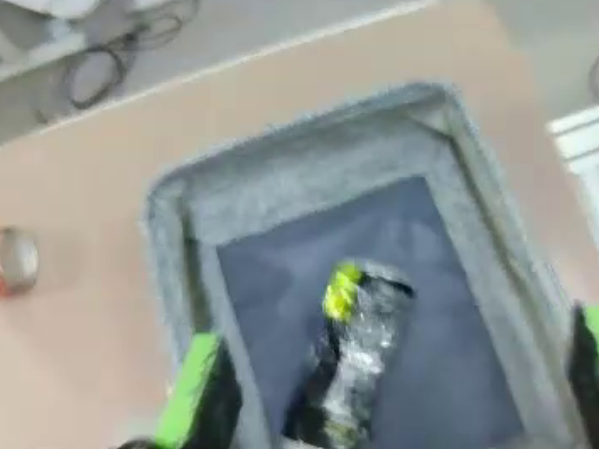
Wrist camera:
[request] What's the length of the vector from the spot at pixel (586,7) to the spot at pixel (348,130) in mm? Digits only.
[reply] 1226
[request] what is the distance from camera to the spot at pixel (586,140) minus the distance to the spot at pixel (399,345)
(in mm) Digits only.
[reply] 162
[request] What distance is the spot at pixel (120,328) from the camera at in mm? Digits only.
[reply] 446
